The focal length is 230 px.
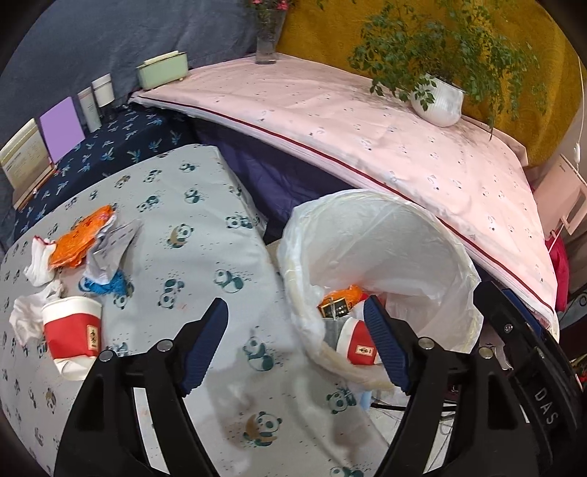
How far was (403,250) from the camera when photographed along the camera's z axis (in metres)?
0.339

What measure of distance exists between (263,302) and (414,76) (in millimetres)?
641

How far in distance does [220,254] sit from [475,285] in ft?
1.041

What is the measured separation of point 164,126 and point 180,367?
745 millimetres

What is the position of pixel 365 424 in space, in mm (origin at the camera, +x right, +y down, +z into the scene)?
(65, 170, 146)

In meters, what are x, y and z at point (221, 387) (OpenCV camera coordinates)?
(-0.064, 0.131, 0.159)

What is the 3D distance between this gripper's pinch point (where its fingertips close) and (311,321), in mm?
71

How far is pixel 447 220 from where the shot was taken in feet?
0.873

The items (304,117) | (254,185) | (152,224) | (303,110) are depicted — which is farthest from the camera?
(254,185)

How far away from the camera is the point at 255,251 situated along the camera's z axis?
250 mm

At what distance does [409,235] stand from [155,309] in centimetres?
35.2

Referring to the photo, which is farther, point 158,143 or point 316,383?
point 158,143

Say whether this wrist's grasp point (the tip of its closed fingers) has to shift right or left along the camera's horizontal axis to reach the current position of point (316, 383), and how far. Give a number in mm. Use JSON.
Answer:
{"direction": "right", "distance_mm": 20}

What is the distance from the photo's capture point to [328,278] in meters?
0.430

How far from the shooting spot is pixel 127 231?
22.6 centimetres

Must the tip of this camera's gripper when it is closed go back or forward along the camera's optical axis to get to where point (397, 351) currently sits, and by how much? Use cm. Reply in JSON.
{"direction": "back", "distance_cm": 5.8}

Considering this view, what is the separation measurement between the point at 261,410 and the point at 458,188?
41.8cm

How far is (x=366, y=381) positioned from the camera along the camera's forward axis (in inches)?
6.27

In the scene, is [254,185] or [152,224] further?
[254,185]

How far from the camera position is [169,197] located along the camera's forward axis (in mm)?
291

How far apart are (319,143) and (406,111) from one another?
0.401 metres

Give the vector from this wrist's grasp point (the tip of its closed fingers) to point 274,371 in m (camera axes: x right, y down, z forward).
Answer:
(-0.017, 0.081, 0.041)

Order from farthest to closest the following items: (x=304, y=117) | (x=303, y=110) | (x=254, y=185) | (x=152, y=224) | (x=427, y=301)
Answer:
(x=254, y=185) > (x=303, y=110) > (x=304, y=117) > (x=427, y=301) > (x=152, y=224)

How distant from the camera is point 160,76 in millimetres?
551

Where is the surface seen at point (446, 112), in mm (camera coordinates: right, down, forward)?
(407, -337, 432)

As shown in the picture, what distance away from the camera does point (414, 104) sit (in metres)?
0.492

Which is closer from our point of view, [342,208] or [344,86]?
[342,208]
